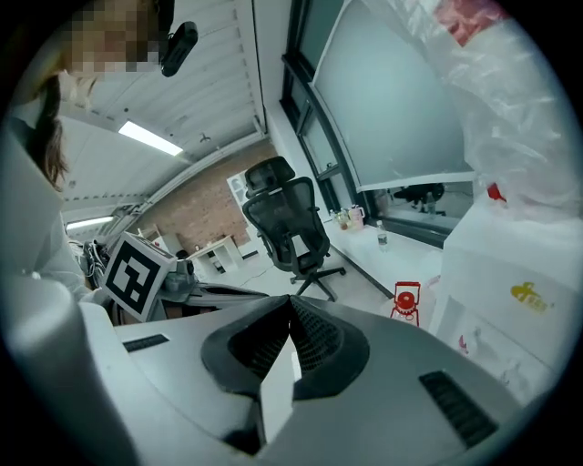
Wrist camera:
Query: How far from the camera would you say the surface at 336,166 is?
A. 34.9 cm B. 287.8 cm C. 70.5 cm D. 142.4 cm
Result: D. 142.4 cm
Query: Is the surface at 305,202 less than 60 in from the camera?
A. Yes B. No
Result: A. Yes
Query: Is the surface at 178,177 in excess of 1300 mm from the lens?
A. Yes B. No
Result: A. Yes
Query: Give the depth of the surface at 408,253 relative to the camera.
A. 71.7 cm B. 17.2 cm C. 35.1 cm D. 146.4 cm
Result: A. 71.7 cm
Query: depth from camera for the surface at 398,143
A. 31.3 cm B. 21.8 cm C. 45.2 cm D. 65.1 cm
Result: D. 65.1 cm
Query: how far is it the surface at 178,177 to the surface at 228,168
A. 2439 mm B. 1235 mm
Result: B. 1235 mm
